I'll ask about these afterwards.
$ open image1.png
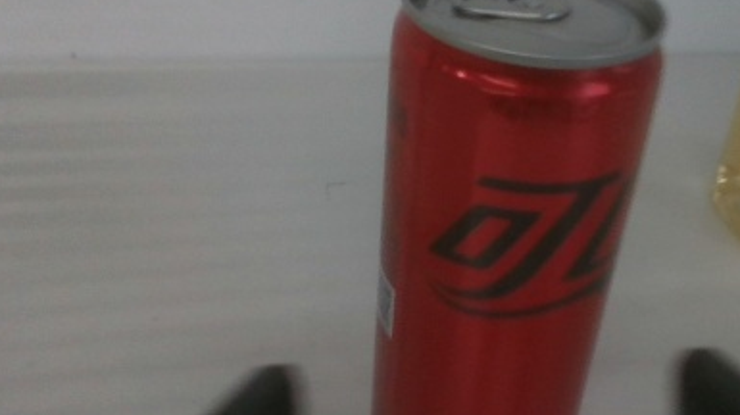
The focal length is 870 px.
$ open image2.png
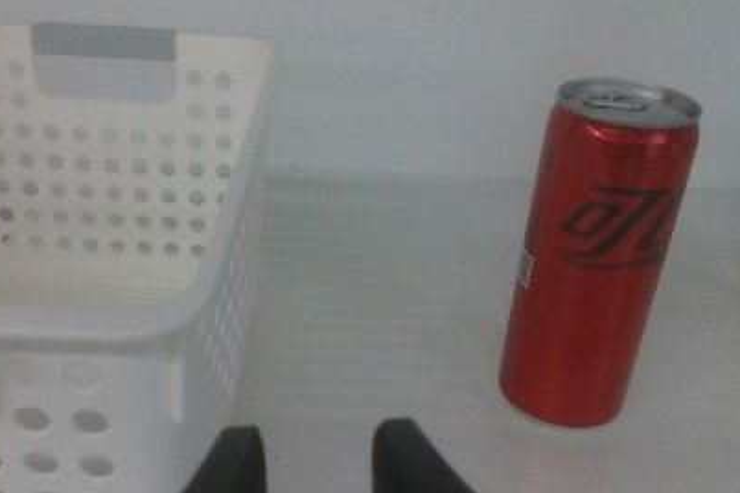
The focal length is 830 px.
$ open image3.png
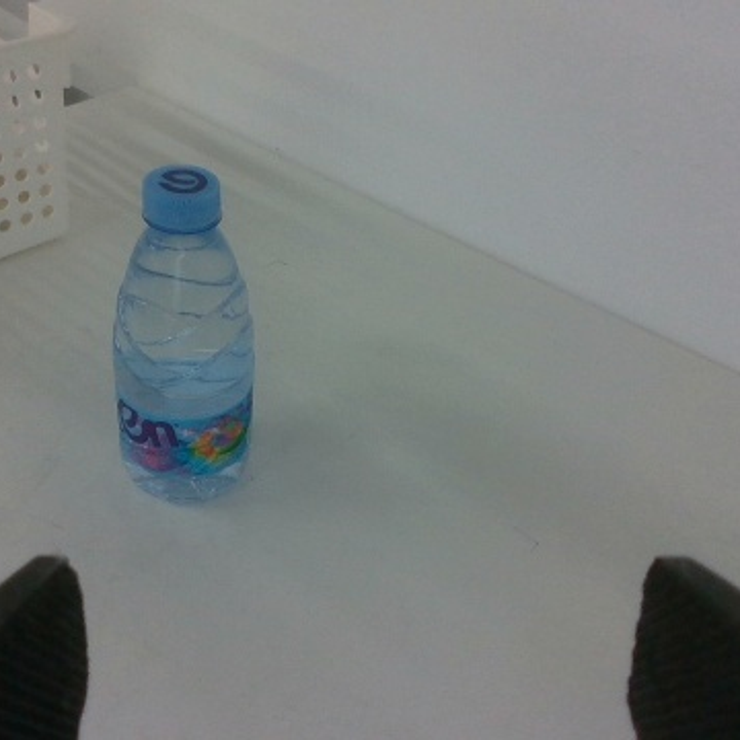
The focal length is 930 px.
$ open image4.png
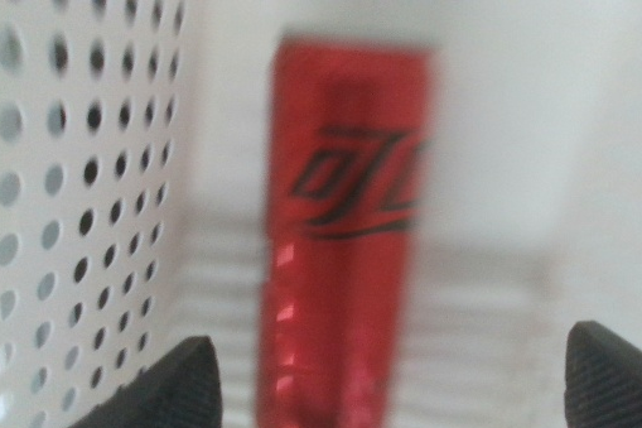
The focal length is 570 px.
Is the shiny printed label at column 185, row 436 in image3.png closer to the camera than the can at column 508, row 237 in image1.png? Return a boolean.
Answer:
False
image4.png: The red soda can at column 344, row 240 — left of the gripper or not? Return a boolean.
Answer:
True
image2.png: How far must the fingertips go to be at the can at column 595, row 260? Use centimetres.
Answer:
23.5
